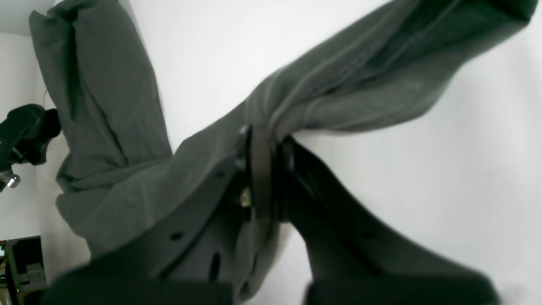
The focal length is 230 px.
Depth reading at pixel (201,124), in cm? Pixel (201,124) sits about 21.8 centimetres away.
How far into the scene is pixel (261,61), counting from the camera, in cm? 17.3 centimetres or so.
Answer this for the image: pixel (528,49) closer to the camera than pixel (242,15)? Yes.
Under 30 centimetres from the camera, pixel (211,58)? Yes.
